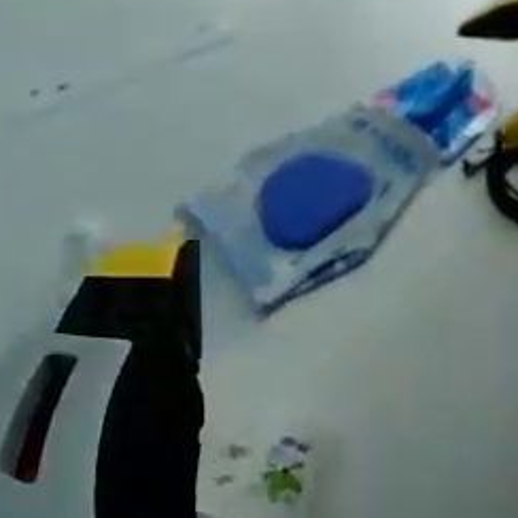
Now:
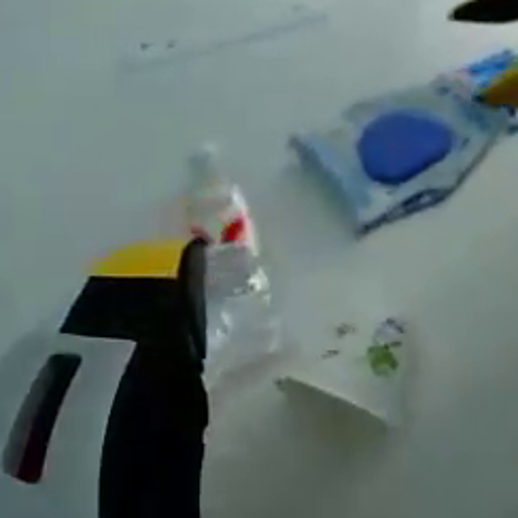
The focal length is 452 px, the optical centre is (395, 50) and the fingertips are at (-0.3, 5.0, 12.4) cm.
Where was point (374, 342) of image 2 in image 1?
[270, 466]
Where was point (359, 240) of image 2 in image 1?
[258, 329]
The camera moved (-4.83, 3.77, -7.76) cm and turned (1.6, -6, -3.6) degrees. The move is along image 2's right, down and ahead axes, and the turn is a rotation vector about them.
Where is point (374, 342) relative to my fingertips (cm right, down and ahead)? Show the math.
Match in image 1: (270, 466)
Lens distortion: too large to triangulate
Estimated depth ≈ 22.4 cm
Right of the camera ≈ -1.2 cm
Down from the camera ≈ 17.1 cm
From the fingertips = (right, down, depth) - fingertips = (-1.2, 17.1, 22.4) - (-0.3, 5.0, 12.4) = (-0.9, 12.1, 10.0) cm
Between the fingers? no
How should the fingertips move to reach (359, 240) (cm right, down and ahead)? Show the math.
Match in image 1: (258, 329)
Lens distortion: too large to triangulate
Estimated depth ≈ 34.9 cm
Right of the camera ≈ -3.0 cm
Down from the camera ≈ 15.7 cm
From the fingertips = (right, down, depth) - fingertips = (-3.0, 15.7, 34.9) - (-0.3, 5.0, 12.4) = (-2.7, 10.7, 22.5) cm
Between the fingers? no
